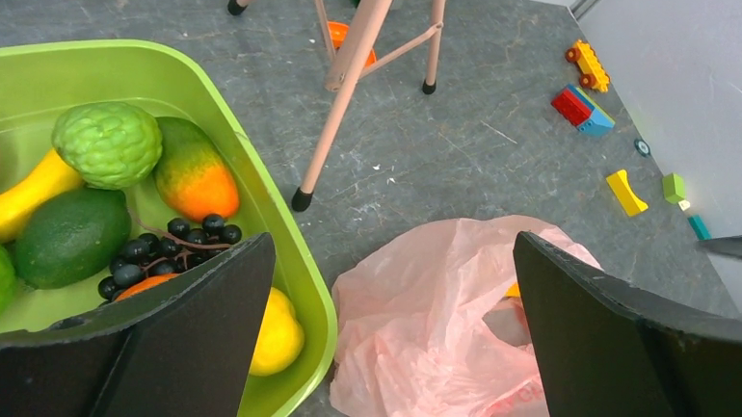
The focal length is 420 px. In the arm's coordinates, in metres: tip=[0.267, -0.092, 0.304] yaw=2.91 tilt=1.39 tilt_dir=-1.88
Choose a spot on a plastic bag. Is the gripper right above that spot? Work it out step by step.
Plastic bag: pixel (424, 359)
Spot straight below the gripper: (283, 336)
Gap right in the image ≈ 0.094 m
Gap up in the image ≈ -0.020 m
Image right, in the arm's axes = (cos(yaw), sin(yaw)) = (cos(2.91), sin(2.91)) = (-0.973, 0.230)
Image up, in the arm's axes = (-sin(yaw), cos(yaw)) = (-0.230, -0.973)
Move = gap right · image right + gap up · image up = 0.094 · (-0.973, 0.230) + (-0.020) · (-0.230, -0.973) = (-0.087, 0.041) m
Target = tip + move = (0.267, -0.092) + (-0.087, 0.041) = (0.180, -0.051) m
Distance to move = √((-0.087)² + 0.041²) = 0.096 m
Lined up (within 0.02 m)? 0.096 ≥ 0.02, so no
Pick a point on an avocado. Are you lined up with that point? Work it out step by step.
Avocado: pixel (72, 238)
Spot straight below the gripper: (283, 336)
Gap right in the image ≈ -0.164 m
Gap up in the image ≈ 0.058 m
Image right, in the arm's axes = (cos(yaw), sin(yaw)) = (cos(2.91), sin(2.91)) = (-0.973, 0.230)
Image up, in the arm's axes = (-sin(yaw), cos(yaw)) = (-0.230, -0.973)
Move = gap right · image right + gap up · image up = -0.164 · (-0.973, 0.230) + 0.058 · (-0.230, -0.973) = (0.146, -0.094) m
Target = tip + move = (0.267, -0.092) + (0.146, -0.094) = (0.413, -0.186) m
Distance to move = √(0.146² + (-0.094)²) = 0.174 m
Lined up (within 0.02 m)? 0.174 ≥ 0.02, so no
